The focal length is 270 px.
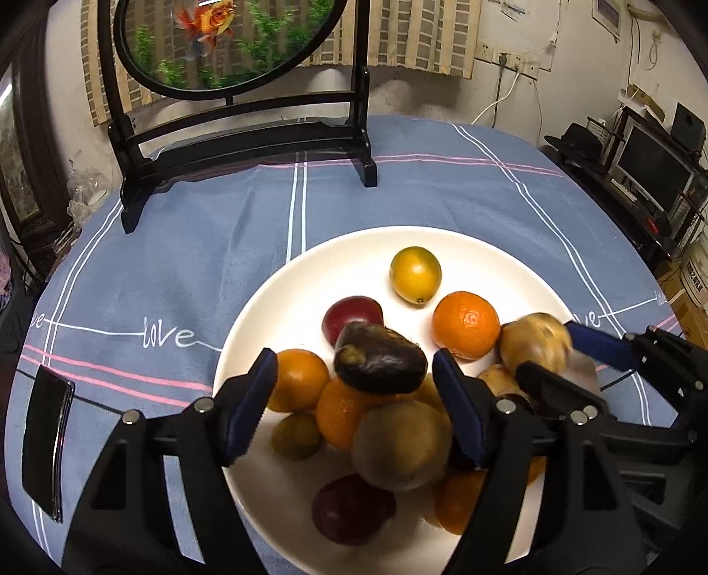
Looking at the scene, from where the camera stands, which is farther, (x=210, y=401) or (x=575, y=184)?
(x=575, y=184)

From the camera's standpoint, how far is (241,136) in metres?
0.310

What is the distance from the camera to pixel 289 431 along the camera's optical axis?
0.123 metres

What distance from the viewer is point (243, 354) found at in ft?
0.496

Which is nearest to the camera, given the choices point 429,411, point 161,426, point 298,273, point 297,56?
point 161,426

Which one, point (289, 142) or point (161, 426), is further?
point (289, 142)

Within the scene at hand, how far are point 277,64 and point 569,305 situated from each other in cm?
42.2

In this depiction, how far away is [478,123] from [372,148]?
82.3cm

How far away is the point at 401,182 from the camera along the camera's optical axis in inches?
12.96

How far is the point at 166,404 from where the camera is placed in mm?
145

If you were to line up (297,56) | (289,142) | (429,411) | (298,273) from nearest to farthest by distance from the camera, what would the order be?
(429,411) < (298,273) < (297,56) < (289,142)

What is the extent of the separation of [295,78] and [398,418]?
39.88 inches

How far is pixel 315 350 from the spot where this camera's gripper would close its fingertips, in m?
0.052

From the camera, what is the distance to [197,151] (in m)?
0.301

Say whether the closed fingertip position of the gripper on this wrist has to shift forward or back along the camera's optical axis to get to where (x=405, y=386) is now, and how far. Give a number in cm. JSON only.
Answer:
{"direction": "back", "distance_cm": 2.0}

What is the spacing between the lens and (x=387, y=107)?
0.869 m

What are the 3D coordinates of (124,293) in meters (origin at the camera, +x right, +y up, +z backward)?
(-0.234, -0.013, -0.205)

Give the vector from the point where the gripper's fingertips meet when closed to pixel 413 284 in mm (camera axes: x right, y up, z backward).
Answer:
(41, 32, -52)

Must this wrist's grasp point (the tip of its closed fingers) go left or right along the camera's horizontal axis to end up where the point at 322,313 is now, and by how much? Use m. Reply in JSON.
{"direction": "left", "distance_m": 0.021}

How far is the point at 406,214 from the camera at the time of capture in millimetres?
290

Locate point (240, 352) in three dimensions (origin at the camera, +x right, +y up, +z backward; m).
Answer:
(-0.068, -0.044, -0.150)

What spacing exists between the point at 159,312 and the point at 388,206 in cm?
25.9

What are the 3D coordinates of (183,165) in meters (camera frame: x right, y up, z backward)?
(-0.240, 0.162, -0.303)

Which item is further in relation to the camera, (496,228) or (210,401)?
(496,228)

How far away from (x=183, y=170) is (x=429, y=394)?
396 millimetres

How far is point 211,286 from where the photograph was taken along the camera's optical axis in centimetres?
21.0

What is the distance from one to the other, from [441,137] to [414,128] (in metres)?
0.059
